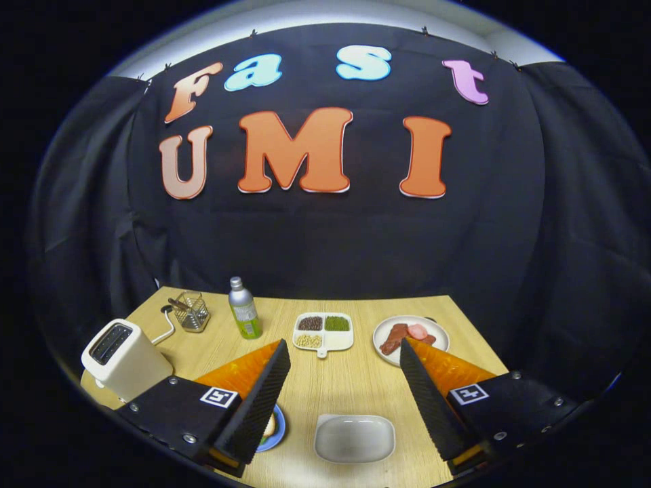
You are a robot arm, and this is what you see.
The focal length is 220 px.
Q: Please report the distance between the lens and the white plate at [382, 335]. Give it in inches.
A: 20.2
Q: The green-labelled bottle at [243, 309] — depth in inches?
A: 19.0
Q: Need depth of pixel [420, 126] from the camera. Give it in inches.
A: 21.6
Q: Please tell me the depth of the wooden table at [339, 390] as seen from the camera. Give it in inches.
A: 14.2
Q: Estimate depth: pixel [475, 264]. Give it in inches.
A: 26.4
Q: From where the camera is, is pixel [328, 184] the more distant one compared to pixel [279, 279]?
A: no
